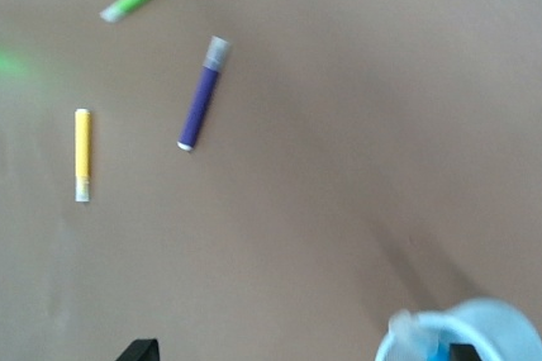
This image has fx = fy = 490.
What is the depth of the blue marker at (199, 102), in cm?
54.9
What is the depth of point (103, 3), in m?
0.698
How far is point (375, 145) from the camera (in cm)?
42.9
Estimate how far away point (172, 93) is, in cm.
59.3
